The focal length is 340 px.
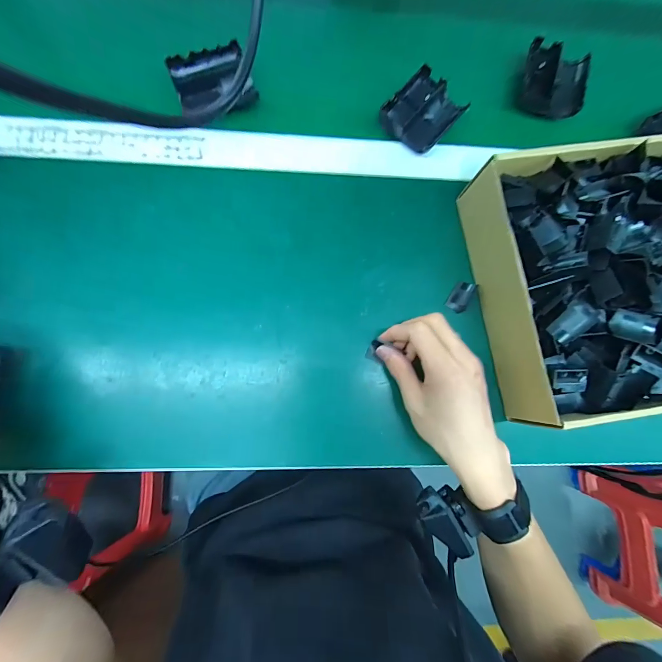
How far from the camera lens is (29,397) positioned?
30.3 cm

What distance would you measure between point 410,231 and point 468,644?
340 millimetres

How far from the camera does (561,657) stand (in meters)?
0.29

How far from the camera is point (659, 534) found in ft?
3.41

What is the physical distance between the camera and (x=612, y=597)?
88.4 centimetres

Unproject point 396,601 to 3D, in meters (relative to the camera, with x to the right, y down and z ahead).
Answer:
(0.049, 0.200, 0.251)

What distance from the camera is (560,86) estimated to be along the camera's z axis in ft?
1.23

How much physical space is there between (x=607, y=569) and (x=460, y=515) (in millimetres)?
973

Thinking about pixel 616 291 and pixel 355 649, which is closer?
pixel 355 649

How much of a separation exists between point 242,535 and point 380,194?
1.331 feet

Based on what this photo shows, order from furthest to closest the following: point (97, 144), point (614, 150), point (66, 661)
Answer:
point (97, 144), point (614, 150), point (66, 661)

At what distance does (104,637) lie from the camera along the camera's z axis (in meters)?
0.28

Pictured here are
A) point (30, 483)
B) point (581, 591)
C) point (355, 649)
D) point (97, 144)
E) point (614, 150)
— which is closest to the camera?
point (355, 649)

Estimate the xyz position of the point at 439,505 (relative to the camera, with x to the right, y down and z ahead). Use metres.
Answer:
(0.097, 0.155, 0.303)

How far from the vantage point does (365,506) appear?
15.70 inches

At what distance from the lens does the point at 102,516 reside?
35.72 inches

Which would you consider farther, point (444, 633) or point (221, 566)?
point (221, 566)

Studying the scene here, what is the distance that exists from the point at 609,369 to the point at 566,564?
115.0cm

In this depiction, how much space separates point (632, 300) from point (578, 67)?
297 mm

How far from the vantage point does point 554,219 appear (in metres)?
0.29

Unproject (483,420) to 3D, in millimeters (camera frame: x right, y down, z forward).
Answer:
(129, 76, 286)

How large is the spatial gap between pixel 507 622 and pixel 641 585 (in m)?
0.84

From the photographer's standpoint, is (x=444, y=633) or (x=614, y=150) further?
(x=614, y=150)
